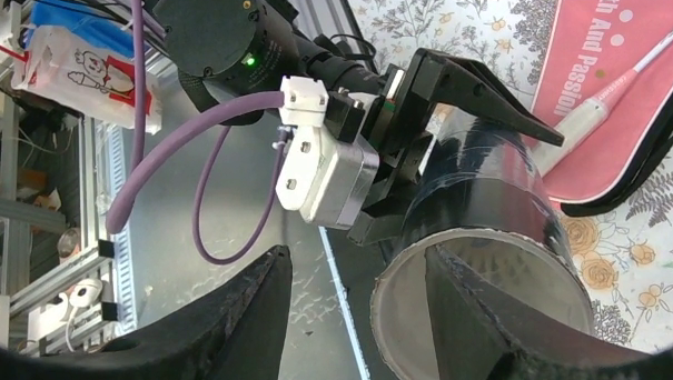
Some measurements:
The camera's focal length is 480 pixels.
(1) Depth reading at pixel <516, 361>?
Solution: roughly 6.5 cm
(2) What distance separates pixel <384, 329> from the camera?
Solution: roughly 15.4 cm
(3) Tell me the distance between the camera and pixel <364, 279>.
Solution: roughly 53.4 cm
(4) how far away is pixel <97, 367> from the camera in this shot
Solution: roughly 4.3 cm
(5) I want to know how far pixel <122, 250> is from the camera.
Solution: roughly 78.4 cm
(6) Need depth of pixel <376, 201> from the camera.
Solution: roughly 29.9 cm
